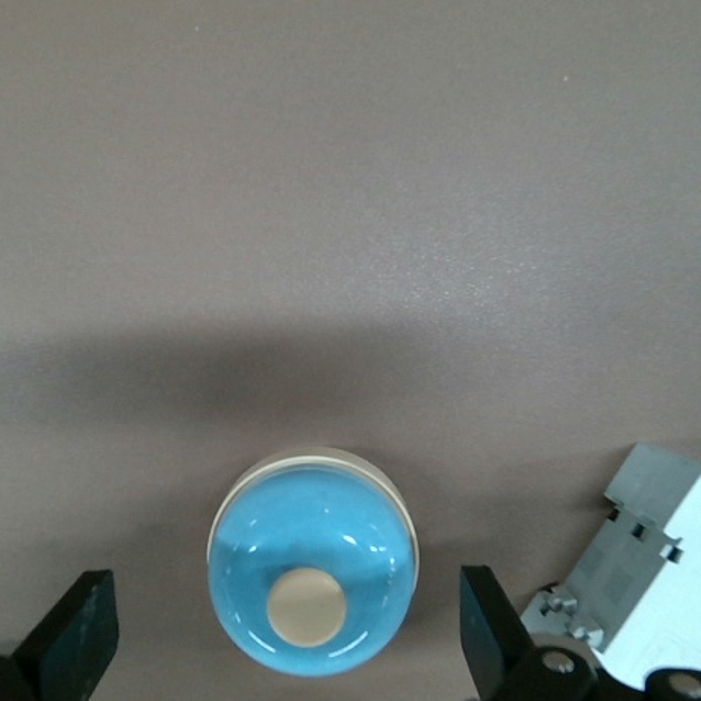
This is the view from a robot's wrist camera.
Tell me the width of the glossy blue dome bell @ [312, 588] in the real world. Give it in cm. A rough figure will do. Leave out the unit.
5
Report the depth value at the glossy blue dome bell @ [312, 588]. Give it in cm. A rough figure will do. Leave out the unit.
14
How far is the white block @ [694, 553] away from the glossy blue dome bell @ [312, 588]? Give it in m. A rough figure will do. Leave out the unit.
0.10
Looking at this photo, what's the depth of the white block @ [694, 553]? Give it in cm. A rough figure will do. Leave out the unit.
15
